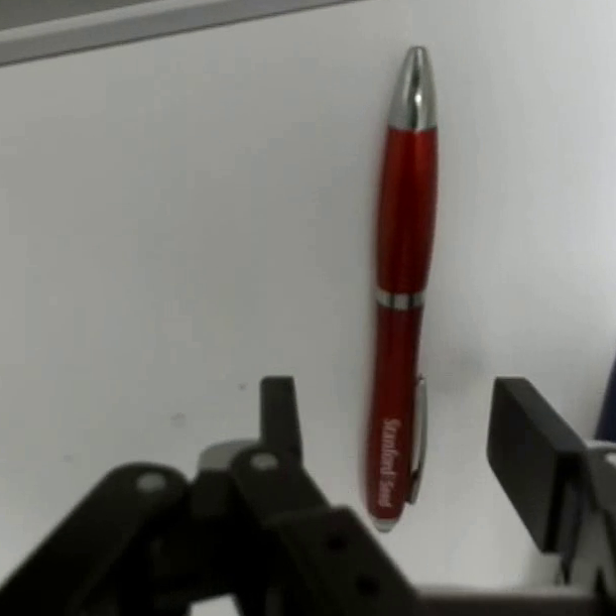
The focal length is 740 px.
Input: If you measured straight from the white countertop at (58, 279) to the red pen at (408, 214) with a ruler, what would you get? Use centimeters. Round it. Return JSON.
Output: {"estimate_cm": 9}
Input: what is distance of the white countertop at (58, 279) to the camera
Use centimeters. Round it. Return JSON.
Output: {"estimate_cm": 19}
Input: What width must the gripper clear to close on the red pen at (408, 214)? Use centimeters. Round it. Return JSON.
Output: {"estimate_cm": 1}
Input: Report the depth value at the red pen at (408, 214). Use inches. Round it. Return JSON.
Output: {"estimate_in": 7}
